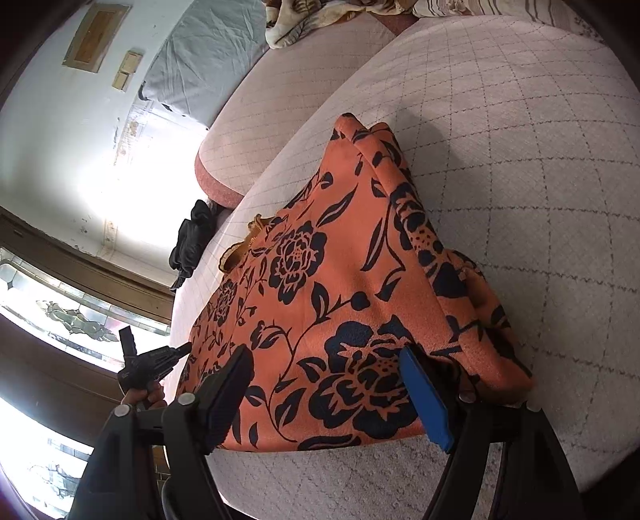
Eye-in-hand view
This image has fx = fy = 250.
Could you estimate how far pixel <527, 299> is from the camera?
around 3.3 inches
How much extra depth does pixel <266, 205> have over pixel <239, 434>?
around 10.0 inches
If I'm looking through this camera, how far away is pixel <167, 391>?
around 24.4 inches
Of pixel <317, 243> and pixel <494, 367>, which has the smaller depth?
pixel <494, 367>
Has pixel <407, 138> got more than 4 inches of space between it and the camera? Write 1 for yes and 0 for no.
1
